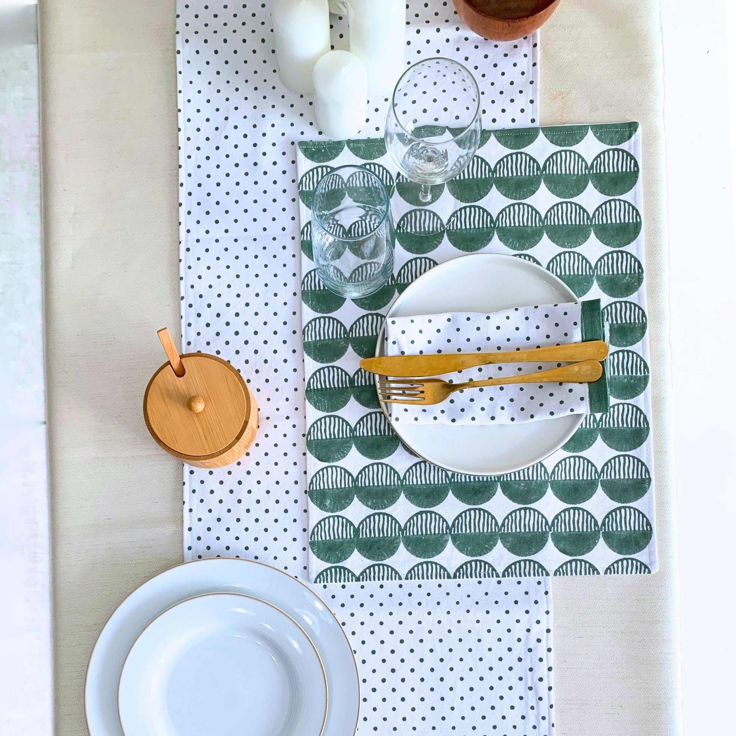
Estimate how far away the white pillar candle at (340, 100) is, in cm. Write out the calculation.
Opposite edges: (338, 49), (344, 139)
True size across the view ≈ 8.7 cm
Size in pixels = √((344 − 338)² + (139 − 49)²) = 90 px
Focal length ≈ 610 px
Depth = focal length × true size ÷ size in pixels = 610 × 8.7 ÷ 90 = 59.0 cm
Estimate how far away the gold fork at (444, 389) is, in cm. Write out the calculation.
Opposite edges: (378, 395), (601, 373)
True size across the view ≈ 22.0 cm
Size in pixels = √((601 − 378)² + (395 − 373)²) = 224 px
Depth = focal length × true size ÷ size in pixels = 610 × 22.0 ÷ 224 = 59.9 cm
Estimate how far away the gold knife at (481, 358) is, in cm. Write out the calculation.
Opposite edges: (362, 368), (609, 349)
True size across the view ≈ 24.3 cm
Size in pixels = √((609 − 362)² + (368 − 349)²) = 248 px
Depth = focal length × true size ÷ size in pixels = 610 × 24.3 ÷ 248 = 59.8 cm
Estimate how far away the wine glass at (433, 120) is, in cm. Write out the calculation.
Opposite edges: (428, 58), (428, 200)
True size across the view ≈ 14.0 cm
Size in pixels = 200 − 58 = 142 px
Depth = focal length × true size ÷ size in pixels = 610 × 14.0 ÷ 142 = 60.1 cm
